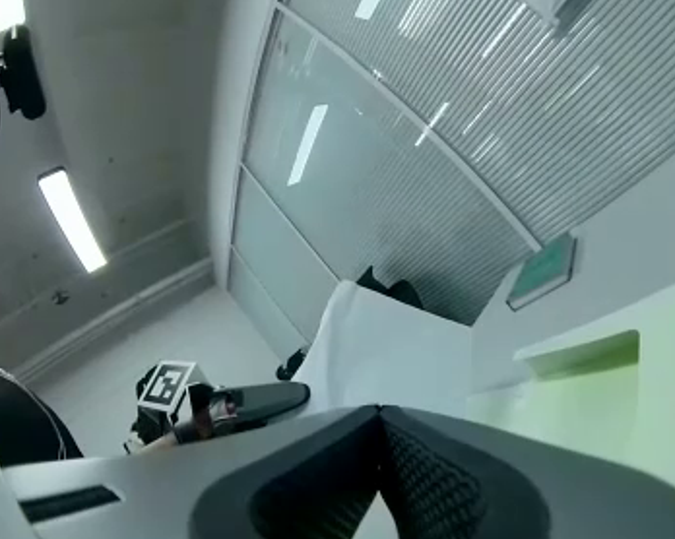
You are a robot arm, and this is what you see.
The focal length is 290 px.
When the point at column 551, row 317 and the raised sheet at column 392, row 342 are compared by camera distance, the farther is the point at column 551, row 317.
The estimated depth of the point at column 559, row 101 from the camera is 63 cm.
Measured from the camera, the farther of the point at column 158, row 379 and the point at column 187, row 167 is the point at column 187, row 167.
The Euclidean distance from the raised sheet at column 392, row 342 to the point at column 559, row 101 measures 86 cm.
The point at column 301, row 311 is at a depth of 255 cm.
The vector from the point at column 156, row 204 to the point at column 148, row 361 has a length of 193 cm.
